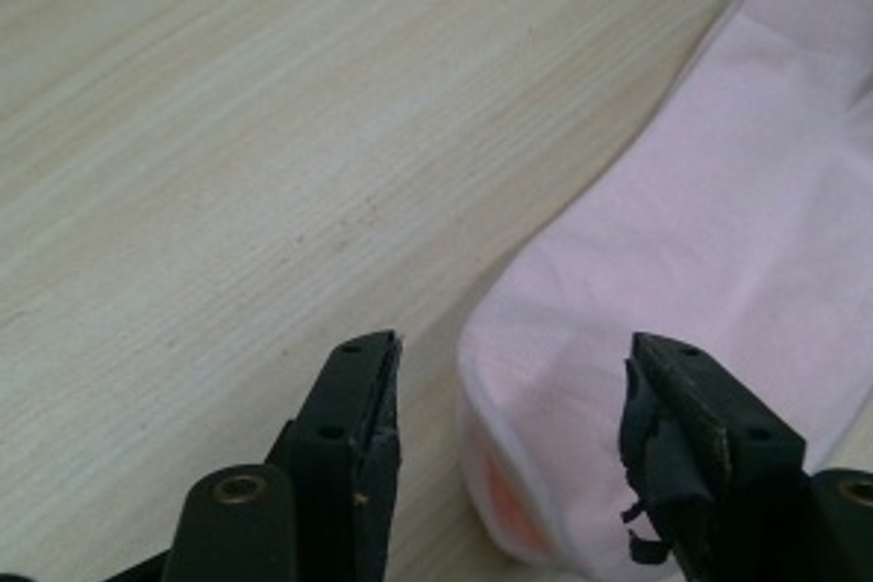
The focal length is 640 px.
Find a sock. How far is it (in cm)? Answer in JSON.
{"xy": [718, 266], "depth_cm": 16.1}
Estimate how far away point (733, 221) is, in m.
0.166
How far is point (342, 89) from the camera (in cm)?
17.2
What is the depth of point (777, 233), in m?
0.166
